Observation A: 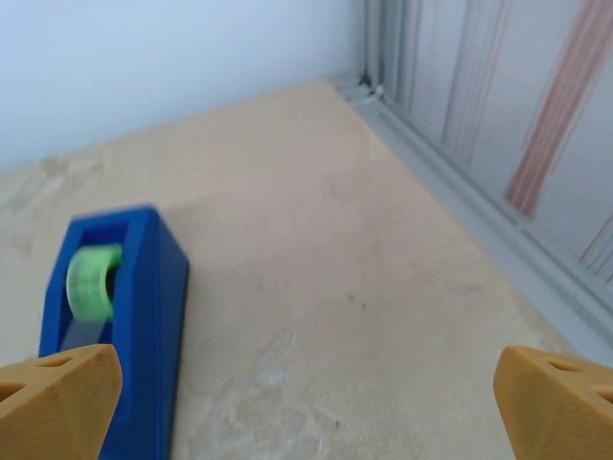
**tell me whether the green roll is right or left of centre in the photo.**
left

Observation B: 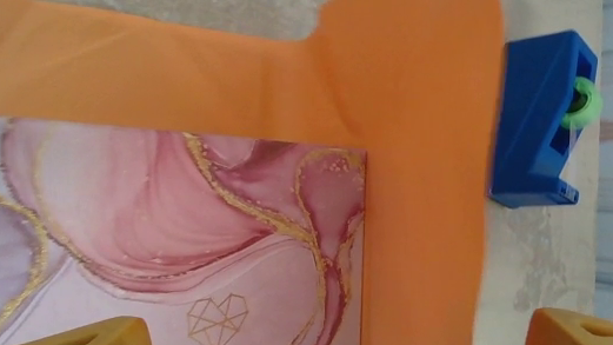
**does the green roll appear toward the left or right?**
right

